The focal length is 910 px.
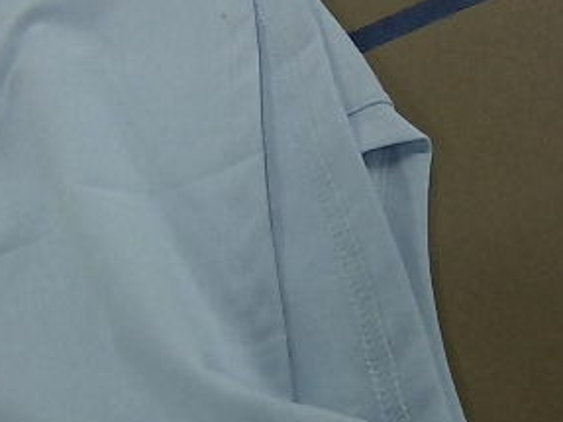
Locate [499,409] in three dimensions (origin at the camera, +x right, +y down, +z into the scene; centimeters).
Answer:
(6.1, 5.6, 25.6)

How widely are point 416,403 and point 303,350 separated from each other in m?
0.041

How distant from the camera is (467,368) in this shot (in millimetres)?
264

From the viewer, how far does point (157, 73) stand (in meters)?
0.355

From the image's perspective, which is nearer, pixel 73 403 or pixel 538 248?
pixel 538 248

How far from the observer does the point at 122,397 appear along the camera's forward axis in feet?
1.007

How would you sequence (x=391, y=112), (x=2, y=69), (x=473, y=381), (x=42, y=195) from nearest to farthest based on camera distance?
1. (x=473, y=381)
2. (x=391, y=112)
3. (x=42, y=195)
4. (x=2, y=69)

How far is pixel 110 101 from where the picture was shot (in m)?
0.360

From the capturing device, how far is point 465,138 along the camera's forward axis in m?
0.290

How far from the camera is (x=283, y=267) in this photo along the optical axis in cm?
30.0

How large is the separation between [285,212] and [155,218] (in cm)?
5.2

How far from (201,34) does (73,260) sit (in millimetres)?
100

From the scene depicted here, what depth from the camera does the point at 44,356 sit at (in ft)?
1.075

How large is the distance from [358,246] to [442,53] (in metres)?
0.072

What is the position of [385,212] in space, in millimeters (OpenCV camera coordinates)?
(33, 1, 290)

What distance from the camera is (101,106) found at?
0.361 meters

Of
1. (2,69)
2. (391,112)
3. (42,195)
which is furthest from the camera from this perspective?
(2,69)

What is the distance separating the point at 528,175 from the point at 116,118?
0.162 m

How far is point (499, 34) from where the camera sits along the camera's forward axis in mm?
298

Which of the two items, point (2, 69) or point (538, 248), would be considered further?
point (2, 69)

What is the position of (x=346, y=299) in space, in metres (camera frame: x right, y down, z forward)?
(0.020, 0.028, 0.285)

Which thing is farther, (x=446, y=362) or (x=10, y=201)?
(x=10, y=201)

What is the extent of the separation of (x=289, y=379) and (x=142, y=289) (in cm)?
6.8
